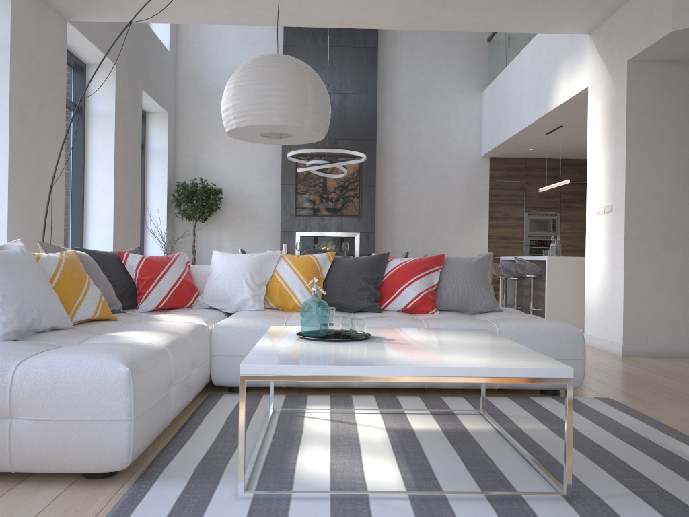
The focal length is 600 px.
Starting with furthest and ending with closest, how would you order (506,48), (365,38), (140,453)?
(365,38)
(506,48)
(140,453)

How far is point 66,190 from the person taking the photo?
674 centimetres

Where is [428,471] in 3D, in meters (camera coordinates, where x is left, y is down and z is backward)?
(-0.31, 0.78, -2.20)

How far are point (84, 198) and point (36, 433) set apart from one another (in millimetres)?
5463

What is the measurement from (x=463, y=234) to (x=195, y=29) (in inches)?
216

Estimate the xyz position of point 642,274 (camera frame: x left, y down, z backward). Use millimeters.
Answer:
(-2520, 134, -5050)

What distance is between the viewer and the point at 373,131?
947cm

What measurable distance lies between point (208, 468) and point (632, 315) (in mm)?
4096

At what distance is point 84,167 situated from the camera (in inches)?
273

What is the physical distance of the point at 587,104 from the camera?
644 centimetres

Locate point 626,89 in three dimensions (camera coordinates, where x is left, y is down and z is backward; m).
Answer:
(-2.39, -1.42, -5.04)

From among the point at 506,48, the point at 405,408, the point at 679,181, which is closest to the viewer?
the point at 405,408

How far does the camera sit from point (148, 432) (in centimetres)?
219

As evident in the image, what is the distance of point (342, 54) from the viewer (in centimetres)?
945

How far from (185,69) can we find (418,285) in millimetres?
7234

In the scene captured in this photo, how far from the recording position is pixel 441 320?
3569mm

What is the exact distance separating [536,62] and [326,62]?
11.5ft

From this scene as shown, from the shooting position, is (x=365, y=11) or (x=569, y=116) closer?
(x=365, y=11)

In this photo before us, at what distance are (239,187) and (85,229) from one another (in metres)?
3.18

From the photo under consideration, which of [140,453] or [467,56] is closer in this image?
[140,453]

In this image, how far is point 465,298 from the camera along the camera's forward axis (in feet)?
13.4

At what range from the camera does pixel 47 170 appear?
5.29 meters

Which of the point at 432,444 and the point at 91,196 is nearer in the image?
the point at 432,444
